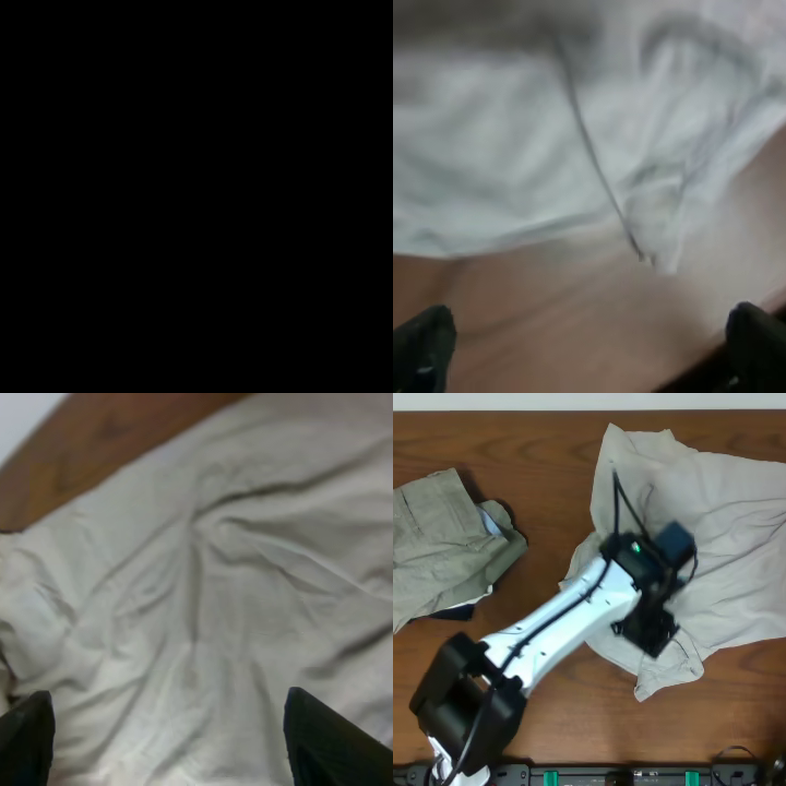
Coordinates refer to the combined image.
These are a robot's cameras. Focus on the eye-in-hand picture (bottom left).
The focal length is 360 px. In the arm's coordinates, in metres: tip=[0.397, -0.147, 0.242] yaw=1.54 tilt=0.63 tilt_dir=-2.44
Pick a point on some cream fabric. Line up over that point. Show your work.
Cream fabric: pixel (235, 590)
Going straight down, the gripper lands at: (288, 633)
Error right in the picture ≈ -0.049 m
Error up in the picture ≈ 0.040 m
Picture right, in the arm's axes = (cos(yaw), sin(yaw)) = (cos(1.54), sin(1.54)) = (0.031, 1.000)
Picture up, in the arm's axes = (-sin(yaw), cos(yaw)) = (-1.000, 0.031)
Move = error right * picture right + error up * picture up = -0.049 * (0.031, 1.000) + 0.040 * (-1.000, 0.031) = (-0.042, -0.048) m
Goal = tip + move = (0.397, -0.147) + (-0.042, -0.048) = (0.355, -0.195) m
Distance to move = sqrt((-0.042)^2 + (-0.048)^2) = 0.064 m
Lined up already (within 0.02 m)? 0.064 >= 0.02, so no
